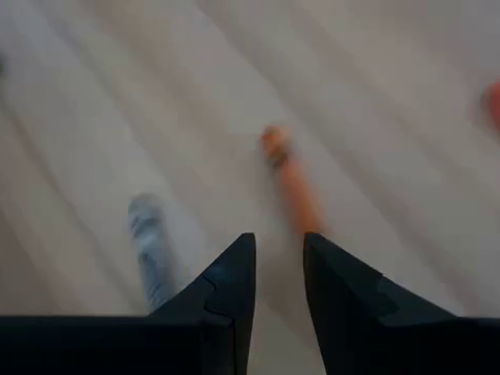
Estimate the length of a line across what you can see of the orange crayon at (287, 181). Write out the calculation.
True size ≈ 1.0 cm
Edges: (278, 185), (304, 176)
Size in pixels = √((304 - 278)² + (185 - 176)²) = 28 px
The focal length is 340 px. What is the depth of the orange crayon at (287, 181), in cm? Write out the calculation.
Depth = focal length · true size / size in pixels = 340 · 1.0 / 28 = 12.1 cm
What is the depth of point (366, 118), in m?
0.13
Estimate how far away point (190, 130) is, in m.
0.14
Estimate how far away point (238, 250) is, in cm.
9.0
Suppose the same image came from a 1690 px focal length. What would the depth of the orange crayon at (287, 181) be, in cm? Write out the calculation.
Depth = focal length · true size / size in pixels = 1690 · 1.0 / 28 = 60.4 cm
